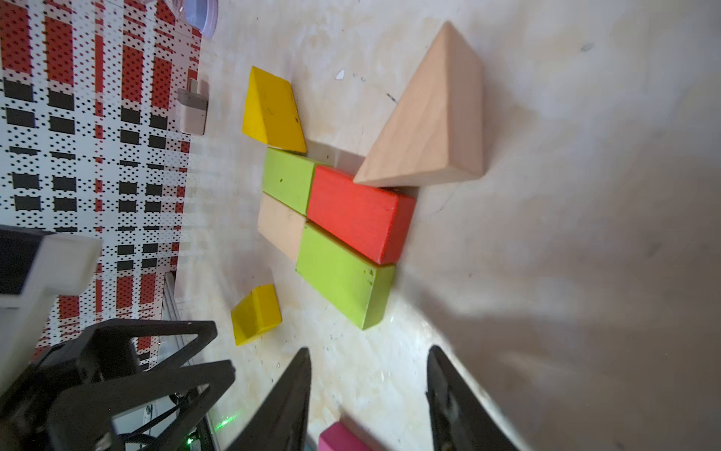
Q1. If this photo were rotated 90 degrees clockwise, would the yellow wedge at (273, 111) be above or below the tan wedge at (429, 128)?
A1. above

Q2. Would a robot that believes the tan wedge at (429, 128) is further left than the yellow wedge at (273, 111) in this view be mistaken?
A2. yes

